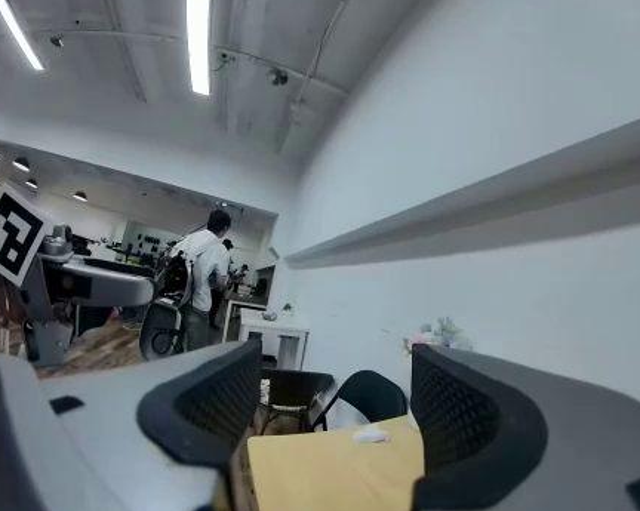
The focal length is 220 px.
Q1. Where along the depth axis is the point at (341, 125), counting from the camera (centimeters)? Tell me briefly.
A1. Along the camera's viewing axis, the point at (341, 125) is 194.0 centimeters out.

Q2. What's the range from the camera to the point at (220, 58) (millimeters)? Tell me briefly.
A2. In camera coordinates, the point at (220, 58) has a depth of 1644 millimeters.

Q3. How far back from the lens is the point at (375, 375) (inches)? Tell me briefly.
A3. From the viewpoint of this photo, the point at (375, 375) is 36.6 inches away.

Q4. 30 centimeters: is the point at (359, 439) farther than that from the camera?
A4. yep

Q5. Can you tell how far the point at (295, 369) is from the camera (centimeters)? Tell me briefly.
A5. The point at (295, 369) appears at a camera distance of 189.9 centimeters.

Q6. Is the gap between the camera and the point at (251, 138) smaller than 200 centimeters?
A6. nope

